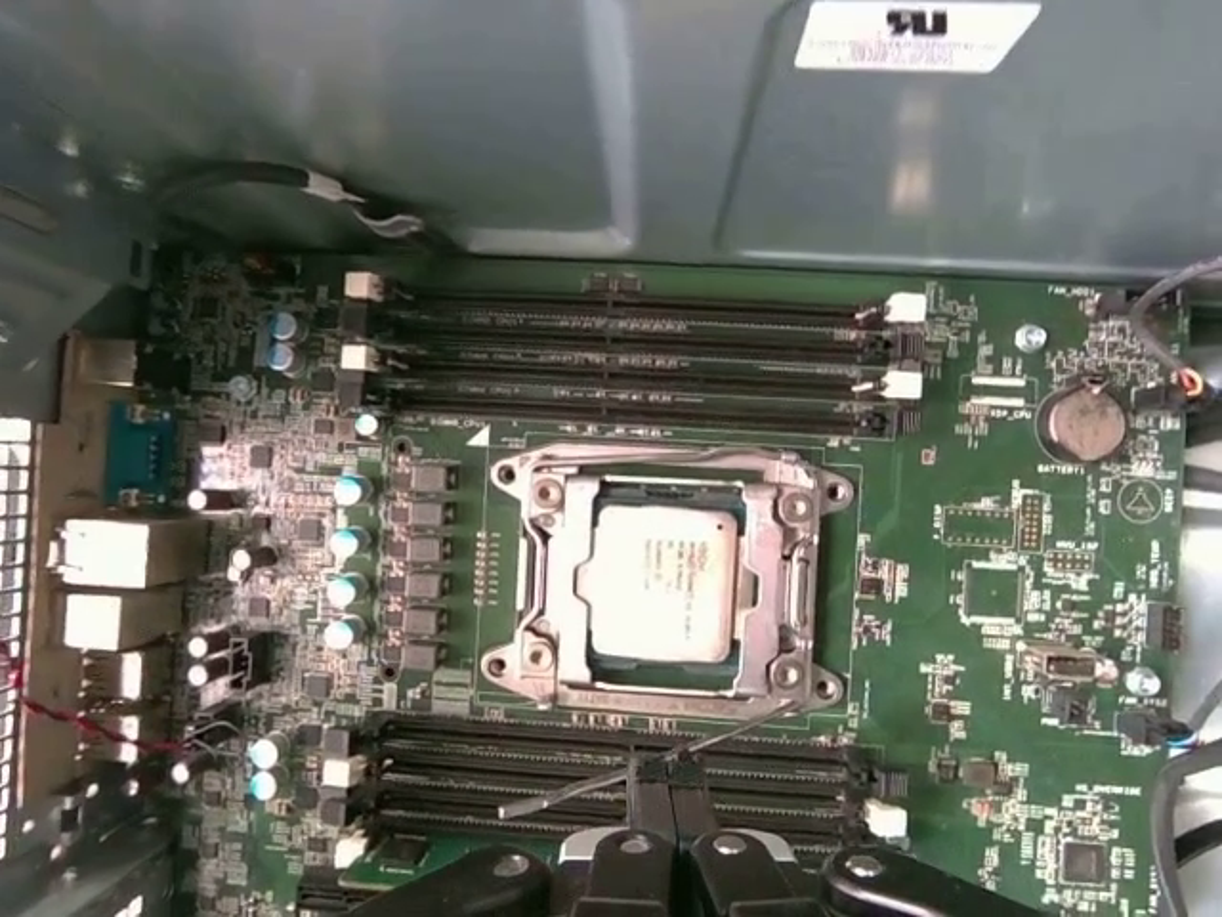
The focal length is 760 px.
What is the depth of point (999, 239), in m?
0.189
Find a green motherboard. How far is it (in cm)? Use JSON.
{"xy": [990, 616], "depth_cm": 21.2}
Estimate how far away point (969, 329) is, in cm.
21.3
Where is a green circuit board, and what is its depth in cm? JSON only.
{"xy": [982, 545], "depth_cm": 21.2}
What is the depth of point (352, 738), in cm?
20.4
